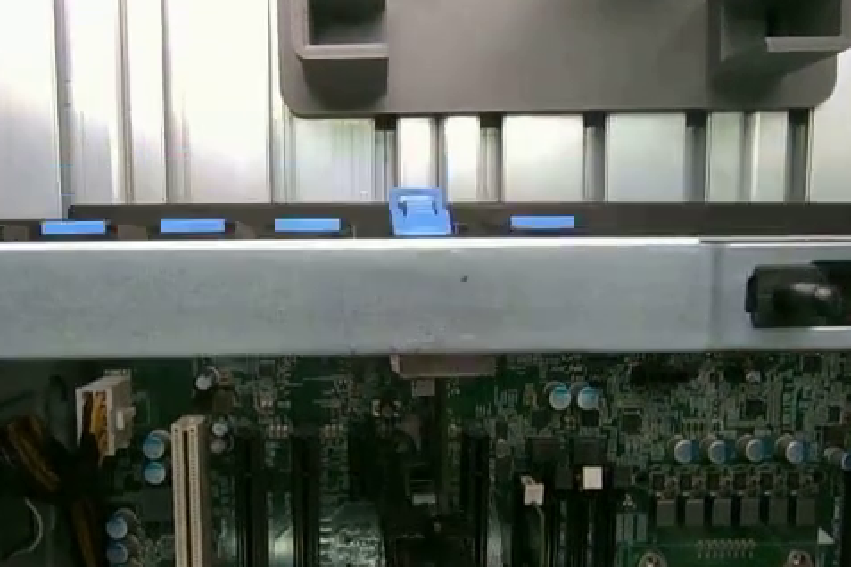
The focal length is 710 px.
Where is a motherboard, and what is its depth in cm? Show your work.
Position in the image: (671, 478)
Opposite edges: (109, 508), (841, 508)
Apparent size = 841 − 109 = 732 px
Real size ≈ 27.4 cm
Distance from the camera = focal length × real size ÷ apparent size = 710 × 27.4 ÷ 732 = 26.6 cm
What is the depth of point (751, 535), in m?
0.262
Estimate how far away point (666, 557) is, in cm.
26.3
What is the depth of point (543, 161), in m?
0.270
